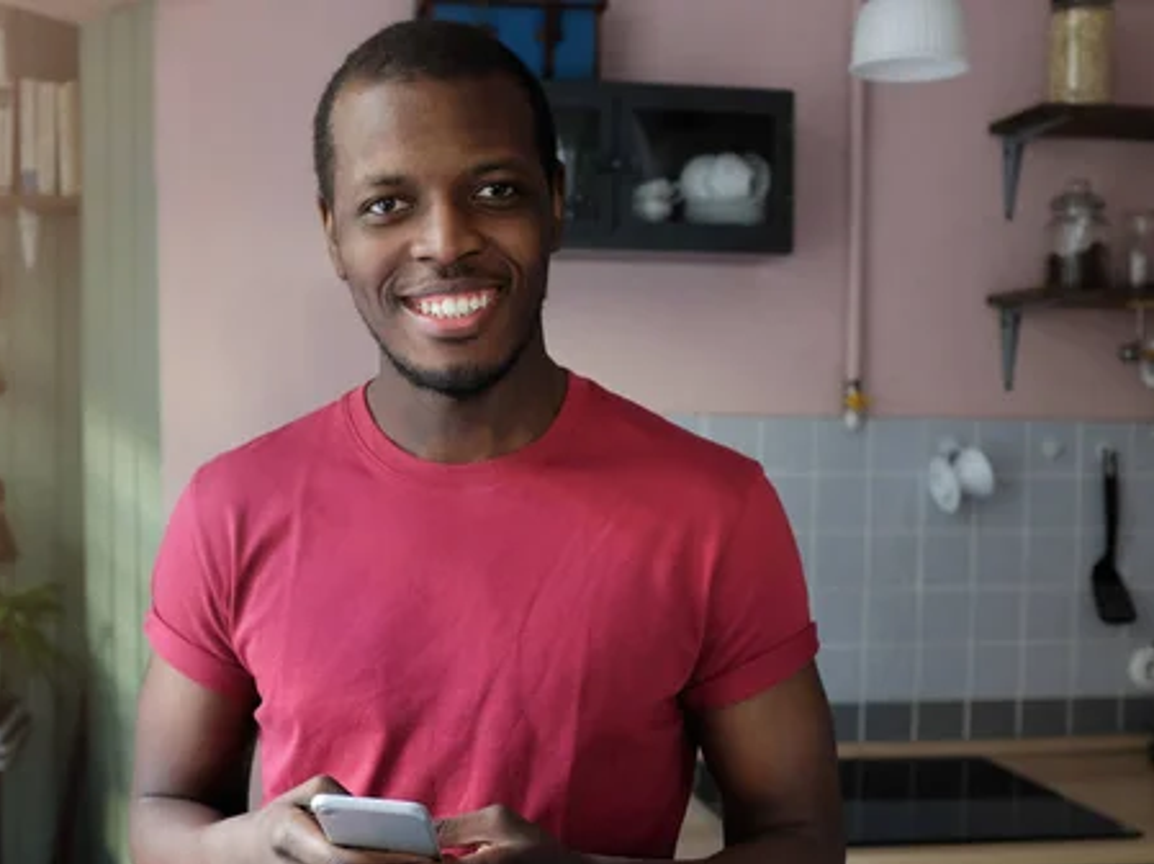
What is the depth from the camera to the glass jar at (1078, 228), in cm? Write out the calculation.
Edge pixels: (1078, 179), (1077, 290)
True span parallel to the image plane ≈ 18.2 cm
Span in pixels = √((1078 - 1077)² + (290 - 179)²) = 111 px
Focal length ≈ 1440 px
Depth = focal length × true span / span in pixels = 1440 × 18.2 / 111 = 236.1 cm
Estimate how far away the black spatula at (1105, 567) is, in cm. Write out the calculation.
Edge pixels: (1103, 448), (1124, 625)
True span parallel to the image plane ≈ 30.8 cm
Span in pixels = √((1124 - 1103)² + (625 - 448)²) = 178 px
Depth = focal length × true span / span in pixels = 1440 × 30.8 / 178 = 249.2 cm
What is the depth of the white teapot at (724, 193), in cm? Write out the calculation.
Edge pixels: (677, 187), (770, 187)
True span parallel to the image plane ≈ 14.5 cm
Span in pixels = 770 - 677 = 93 px
Depth = focal length × true span / span in pixels = 1440 × 14.5 / 93 = 224.5 cm
